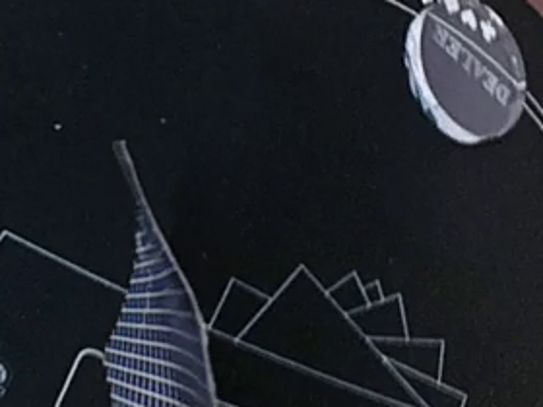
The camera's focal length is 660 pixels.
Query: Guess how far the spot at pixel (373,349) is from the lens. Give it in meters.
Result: 0.232
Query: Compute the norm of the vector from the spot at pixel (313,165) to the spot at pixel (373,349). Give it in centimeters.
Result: 7.0
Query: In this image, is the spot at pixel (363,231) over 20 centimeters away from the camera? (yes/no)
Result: yes
